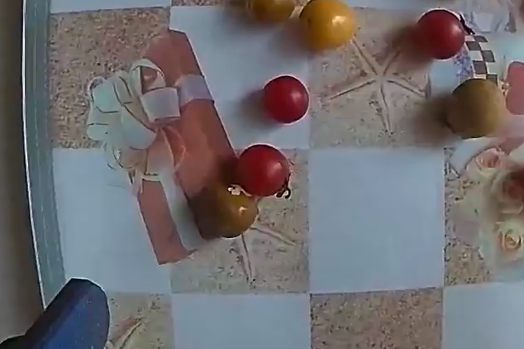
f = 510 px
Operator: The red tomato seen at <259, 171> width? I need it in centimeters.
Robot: Best guess: 2.3cm.
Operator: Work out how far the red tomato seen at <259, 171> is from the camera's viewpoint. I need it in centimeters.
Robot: About 21.2cm from the camera.
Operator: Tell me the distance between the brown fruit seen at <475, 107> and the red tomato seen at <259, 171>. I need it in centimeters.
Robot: Around 9.8cm.
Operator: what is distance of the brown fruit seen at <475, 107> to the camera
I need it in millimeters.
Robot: About 218mm.
